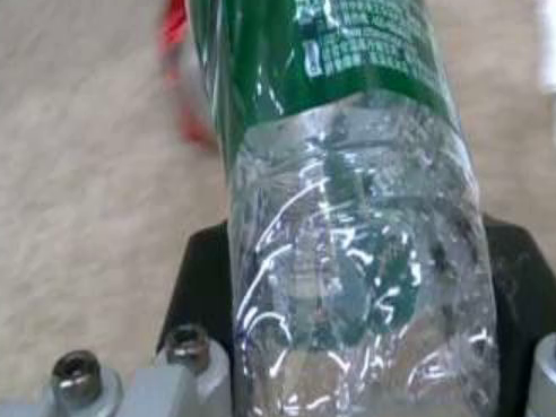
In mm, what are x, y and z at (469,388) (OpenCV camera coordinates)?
(31, 22, 87)

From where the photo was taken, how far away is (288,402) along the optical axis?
3.43 inches

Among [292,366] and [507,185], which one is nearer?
[292,366]

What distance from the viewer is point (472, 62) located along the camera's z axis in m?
0.25

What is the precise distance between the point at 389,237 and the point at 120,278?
19.4 centimetres

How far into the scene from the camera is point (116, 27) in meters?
0.32

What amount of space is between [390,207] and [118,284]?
7.58 inches

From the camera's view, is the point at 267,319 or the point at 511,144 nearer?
the point at 267,319

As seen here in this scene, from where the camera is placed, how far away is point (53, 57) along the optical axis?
324mm

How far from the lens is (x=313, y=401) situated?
87 mm

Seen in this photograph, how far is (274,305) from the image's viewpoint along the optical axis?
89mm

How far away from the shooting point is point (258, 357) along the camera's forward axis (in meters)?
0.09

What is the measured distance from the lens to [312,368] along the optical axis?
87 mm

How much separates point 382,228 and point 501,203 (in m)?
0.16

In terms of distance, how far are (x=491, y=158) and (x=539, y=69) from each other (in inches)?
1.60

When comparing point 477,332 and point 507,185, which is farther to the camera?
point 507,185

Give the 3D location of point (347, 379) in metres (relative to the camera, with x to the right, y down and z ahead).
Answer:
(0.011, 0.020, 0.086)

